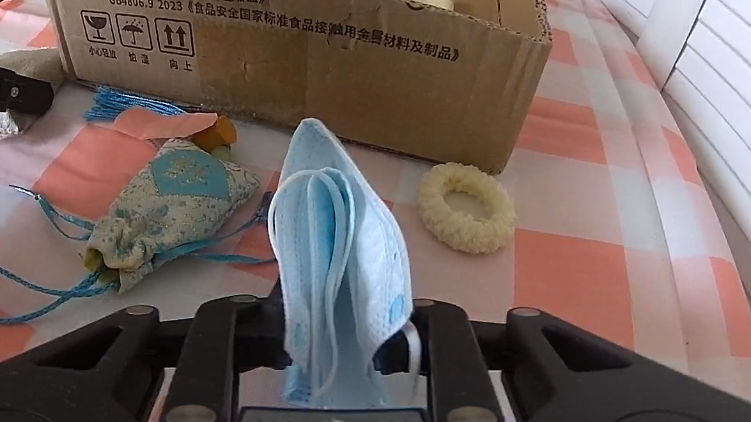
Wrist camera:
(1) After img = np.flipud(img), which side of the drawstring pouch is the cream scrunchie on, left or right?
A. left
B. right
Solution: B. right
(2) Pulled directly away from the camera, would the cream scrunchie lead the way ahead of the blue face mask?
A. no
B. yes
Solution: B. yes
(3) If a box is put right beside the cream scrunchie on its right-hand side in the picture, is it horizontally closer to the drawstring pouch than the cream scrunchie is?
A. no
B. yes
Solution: A. no
